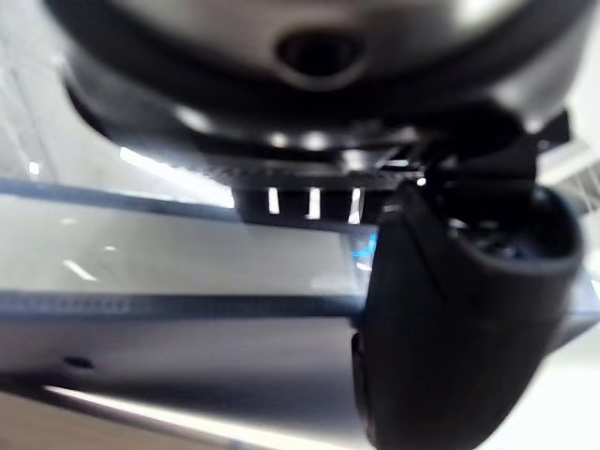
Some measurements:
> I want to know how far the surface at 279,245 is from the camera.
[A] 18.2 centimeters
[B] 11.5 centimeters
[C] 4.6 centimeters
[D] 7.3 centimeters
D
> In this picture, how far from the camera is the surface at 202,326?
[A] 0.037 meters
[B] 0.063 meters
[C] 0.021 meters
B
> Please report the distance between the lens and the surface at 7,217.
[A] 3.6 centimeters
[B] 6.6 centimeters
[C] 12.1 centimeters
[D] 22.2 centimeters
B
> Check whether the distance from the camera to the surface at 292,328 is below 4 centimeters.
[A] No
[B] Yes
A
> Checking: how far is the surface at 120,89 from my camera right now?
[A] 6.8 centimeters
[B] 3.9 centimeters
B
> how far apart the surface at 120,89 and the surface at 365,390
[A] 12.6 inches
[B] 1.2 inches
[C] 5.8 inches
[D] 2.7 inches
D
